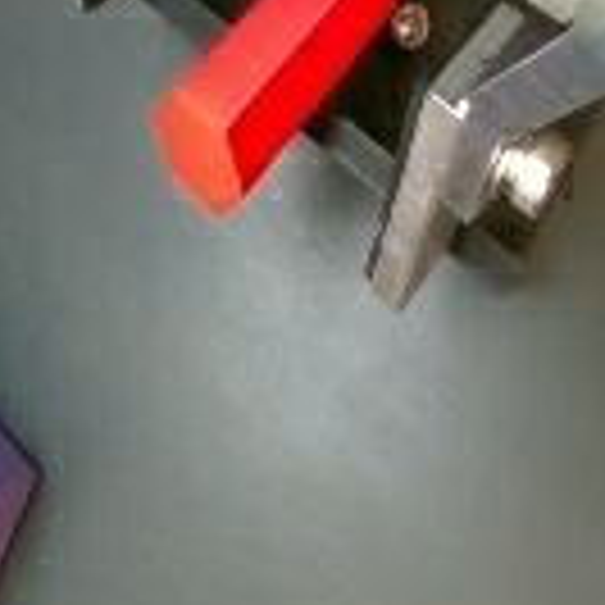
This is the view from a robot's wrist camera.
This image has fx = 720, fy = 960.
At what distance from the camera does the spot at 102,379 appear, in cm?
22.8cm

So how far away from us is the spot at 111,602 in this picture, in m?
0.229m

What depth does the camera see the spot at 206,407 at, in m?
0.220m

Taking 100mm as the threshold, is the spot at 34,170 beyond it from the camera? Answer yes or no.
Yes

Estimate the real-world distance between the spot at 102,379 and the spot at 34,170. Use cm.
6.0cm

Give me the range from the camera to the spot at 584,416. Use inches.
7.7in

